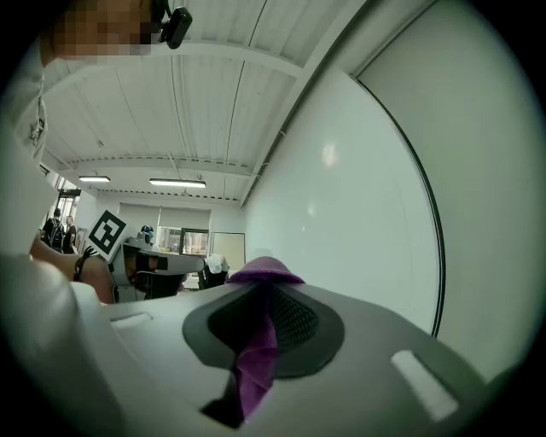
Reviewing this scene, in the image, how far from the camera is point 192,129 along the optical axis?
4.897ft

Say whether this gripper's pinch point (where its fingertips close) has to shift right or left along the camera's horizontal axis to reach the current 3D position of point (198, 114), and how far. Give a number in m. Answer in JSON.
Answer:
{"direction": "left", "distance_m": 0.974}

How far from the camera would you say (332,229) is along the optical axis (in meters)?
0.786

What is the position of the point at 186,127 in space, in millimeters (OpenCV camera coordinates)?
(-1258, -1290, 1434)

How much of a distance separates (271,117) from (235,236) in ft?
10.830

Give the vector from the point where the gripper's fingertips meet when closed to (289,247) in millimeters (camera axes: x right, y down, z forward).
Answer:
(175, 262, 1199)

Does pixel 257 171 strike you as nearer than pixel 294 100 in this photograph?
No

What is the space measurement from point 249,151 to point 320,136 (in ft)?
5.036

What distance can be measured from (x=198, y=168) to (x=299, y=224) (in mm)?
2213

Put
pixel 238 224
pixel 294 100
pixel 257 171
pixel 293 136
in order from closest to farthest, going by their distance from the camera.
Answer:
pixel 294 100
pixel 293 136
pixel 257 171
pixel 238 224

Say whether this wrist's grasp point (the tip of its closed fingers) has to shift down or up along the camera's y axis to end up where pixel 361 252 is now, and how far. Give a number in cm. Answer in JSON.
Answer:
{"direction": "down", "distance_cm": 13.0}

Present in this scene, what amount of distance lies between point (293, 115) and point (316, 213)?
4.308ft

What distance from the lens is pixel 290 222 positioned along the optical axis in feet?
4.347

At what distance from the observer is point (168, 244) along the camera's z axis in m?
3.648

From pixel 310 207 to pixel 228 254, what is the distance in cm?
328.9

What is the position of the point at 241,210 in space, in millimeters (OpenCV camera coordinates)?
(-1104, -220, 4430)

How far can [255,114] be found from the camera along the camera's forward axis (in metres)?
1.410

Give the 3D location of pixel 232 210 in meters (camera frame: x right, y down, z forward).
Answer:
(-1.415, -0.218, 4.336)

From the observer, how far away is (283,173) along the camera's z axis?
1.549 meters

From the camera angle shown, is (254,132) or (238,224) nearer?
(254,132)

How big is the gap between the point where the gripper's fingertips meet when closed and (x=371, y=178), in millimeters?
703

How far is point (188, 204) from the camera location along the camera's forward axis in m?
3.938

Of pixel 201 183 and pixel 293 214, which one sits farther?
pixel 201 183

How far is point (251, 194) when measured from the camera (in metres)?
3.534

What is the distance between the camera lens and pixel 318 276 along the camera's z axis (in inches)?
34.16

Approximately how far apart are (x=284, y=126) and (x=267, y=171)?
837mm

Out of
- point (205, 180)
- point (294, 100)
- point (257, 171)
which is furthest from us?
point (205, 180)
